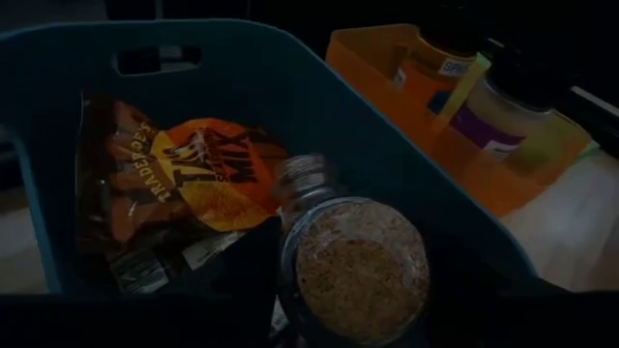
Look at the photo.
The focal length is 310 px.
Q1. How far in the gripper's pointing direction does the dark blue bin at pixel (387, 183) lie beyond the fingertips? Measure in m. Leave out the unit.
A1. 0.045

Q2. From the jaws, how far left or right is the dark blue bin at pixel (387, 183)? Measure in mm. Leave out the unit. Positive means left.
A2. -26

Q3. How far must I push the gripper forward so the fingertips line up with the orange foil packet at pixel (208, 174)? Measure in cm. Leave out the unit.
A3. 4.7

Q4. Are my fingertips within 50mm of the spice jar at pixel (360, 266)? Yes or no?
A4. Yes.

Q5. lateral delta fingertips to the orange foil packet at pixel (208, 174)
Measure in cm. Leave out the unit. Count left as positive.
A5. 6.1

